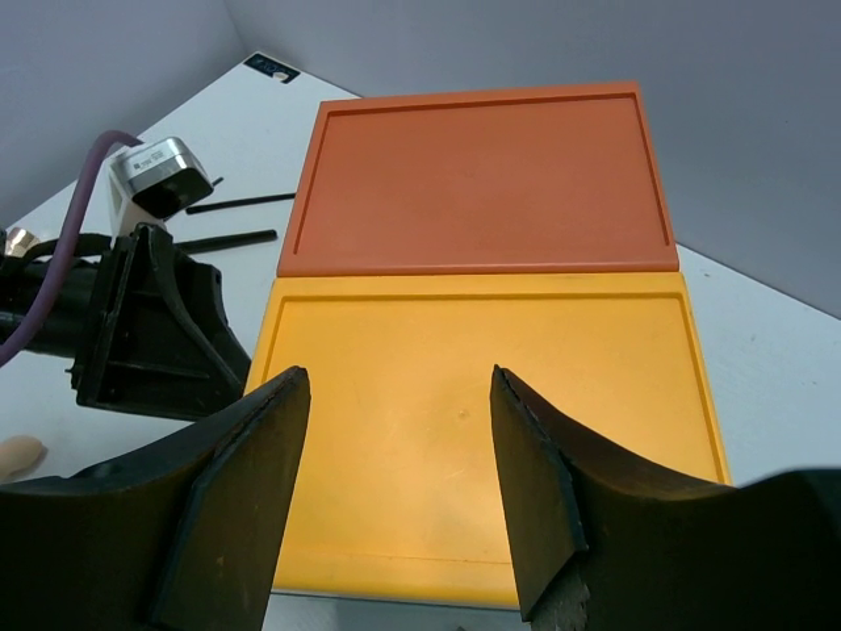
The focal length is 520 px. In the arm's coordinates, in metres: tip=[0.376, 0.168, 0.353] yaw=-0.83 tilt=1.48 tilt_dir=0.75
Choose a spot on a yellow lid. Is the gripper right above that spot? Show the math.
Yellow lid: pixel (396, 513)
Going straight down, the gripper lands at: (428, 483)
Error right in the picture ≈ -0.015 m
Error up in the picture ≈ -0.012 m
Picture right, in the arm's axes = (cos(yaw), sin(yaw)) = (cos(-0.83), sin(-0.83)) = (0.675, -0.738)
Picture up, in the arm's axes = (-sin(yaw), cos(yaw)) = (0.738, 0.675)
Move = error right × picture right + error up × picture up = -0.015 × (0.675, -0.738) + (-0.012) × (0.738, 0.675) = (-0.019, 0.003) m
New position = tip + move = (0.376, 0.168) + (-0.019, 0.003) = (0.357, 0.171) m
Distance to move = √((-0.019)² + 0.003²) = 0.019 m
Lined up (within 0.02 m)? 0.019 < 0.02, so yes
